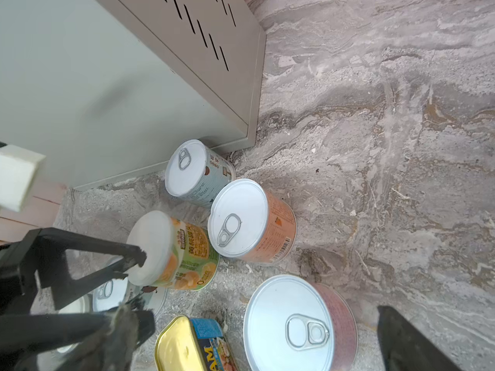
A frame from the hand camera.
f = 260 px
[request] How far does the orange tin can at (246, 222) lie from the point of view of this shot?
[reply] Relative to the camera, the orange tin can at (246, 222) sits at a depth of 9.8 inches.
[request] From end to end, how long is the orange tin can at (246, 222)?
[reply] The real-world length of the orange tin can at (246, 222) comes to approximately 3.7 inches.
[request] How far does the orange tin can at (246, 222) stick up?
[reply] The orange tin can at (246, 222) rises 2.5 inches from the countertop.
